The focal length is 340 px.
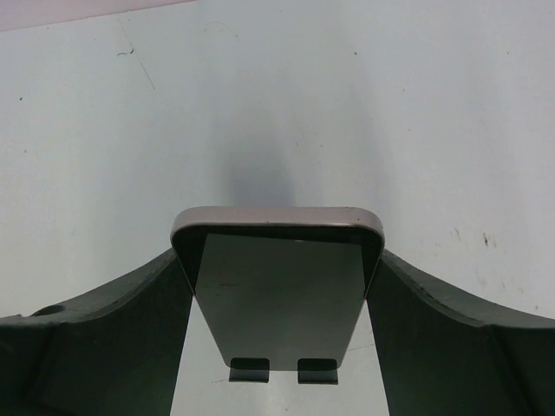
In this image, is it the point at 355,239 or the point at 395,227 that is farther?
the point at 395,227

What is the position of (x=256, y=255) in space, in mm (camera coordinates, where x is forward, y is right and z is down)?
(119, -9, 16)

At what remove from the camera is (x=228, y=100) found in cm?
28.2

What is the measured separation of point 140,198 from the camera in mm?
273

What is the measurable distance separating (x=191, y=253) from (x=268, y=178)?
0.16 metres

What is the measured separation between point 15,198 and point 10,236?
3.1cm

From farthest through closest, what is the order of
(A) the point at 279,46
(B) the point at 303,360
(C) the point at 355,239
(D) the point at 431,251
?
1. (A) the point at 279,46
2. (D) the point at 431,251
3. (B) the point at 303,360
4. (C) the point at 355,239

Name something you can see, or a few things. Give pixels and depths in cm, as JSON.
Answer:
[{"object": "phone", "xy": [278, 295], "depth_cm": 14.2}]

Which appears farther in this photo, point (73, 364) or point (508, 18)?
point (508, 18)

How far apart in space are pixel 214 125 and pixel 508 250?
257mm

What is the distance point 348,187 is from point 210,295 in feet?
0.54

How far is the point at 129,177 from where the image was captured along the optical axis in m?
0.28

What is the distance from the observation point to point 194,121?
280mm

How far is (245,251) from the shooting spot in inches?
4.65

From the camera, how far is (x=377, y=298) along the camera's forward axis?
12.5cm

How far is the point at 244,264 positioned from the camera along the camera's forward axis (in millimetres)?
124

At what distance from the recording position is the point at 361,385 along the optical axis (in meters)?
0.25

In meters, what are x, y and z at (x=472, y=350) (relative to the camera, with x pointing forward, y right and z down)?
(0.063, 0.036, 0.026)
